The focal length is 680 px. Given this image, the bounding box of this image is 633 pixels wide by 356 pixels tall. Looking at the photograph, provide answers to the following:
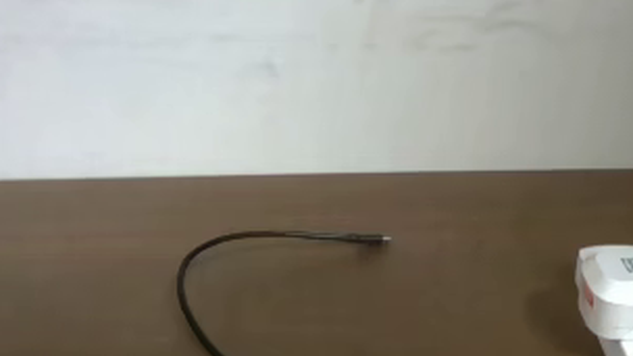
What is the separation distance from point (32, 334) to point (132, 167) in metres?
0.24

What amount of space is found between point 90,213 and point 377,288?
0.27 meters

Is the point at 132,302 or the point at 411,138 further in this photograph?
the point at 411,138

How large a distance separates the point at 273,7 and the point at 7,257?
28.3 centimetres

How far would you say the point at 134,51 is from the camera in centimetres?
61.0

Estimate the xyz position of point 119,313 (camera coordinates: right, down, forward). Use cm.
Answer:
(-12.4, 8.8, 44.9)

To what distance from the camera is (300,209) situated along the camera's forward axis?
57.0cm

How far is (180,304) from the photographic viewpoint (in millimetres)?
453

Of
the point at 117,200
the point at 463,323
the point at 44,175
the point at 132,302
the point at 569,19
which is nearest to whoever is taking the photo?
the point at 463,323

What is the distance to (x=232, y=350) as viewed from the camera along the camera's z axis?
402 mm

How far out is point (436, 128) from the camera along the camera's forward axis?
0.61 m

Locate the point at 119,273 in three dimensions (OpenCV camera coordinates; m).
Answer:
(-0.137, 0.069, 0.497)

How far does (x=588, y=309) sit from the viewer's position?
353 millimetres

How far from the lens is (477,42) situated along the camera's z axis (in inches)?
22.78

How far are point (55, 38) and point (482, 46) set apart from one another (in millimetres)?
357

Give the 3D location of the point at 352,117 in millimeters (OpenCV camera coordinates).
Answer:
(35, -53, 615)

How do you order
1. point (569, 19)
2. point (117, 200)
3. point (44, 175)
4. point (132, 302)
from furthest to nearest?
1. point (44, 175)
2. point (117, 200)
3. point (569, 19)
4. point (132, 302)

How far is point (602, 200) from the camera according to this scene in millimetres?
548

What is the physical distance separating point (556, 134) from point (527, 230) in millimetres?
134

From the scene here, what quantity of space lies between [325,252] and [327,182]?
0.13m

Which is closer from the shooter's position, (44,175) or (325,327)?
(325,327)

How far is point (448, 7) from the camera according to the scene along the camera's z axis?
0.57 metres

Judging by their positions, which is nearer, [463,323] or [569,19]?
[463,323]
